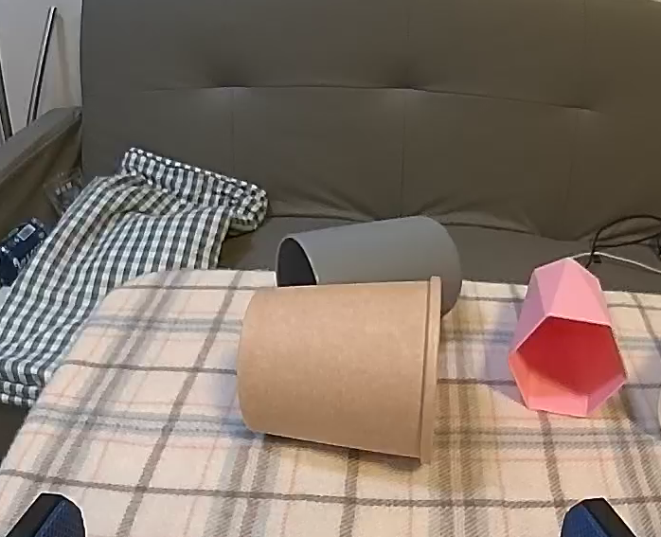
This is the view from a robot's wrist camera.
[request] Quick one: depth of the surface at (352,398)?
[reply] 0.244 m or so.
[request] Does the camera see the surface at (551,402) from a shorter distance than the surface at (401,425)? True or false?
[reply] False.
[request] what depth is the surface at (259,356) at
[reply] 0.254 m or so.
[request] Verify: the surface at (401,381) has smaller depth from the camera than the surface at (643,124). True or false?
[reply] True.
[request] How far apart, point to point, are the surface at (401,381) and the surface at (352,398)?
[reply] Somewhere around 0.023 m.
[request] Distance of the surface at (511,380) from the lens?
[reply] Estimated at 0.337 m.
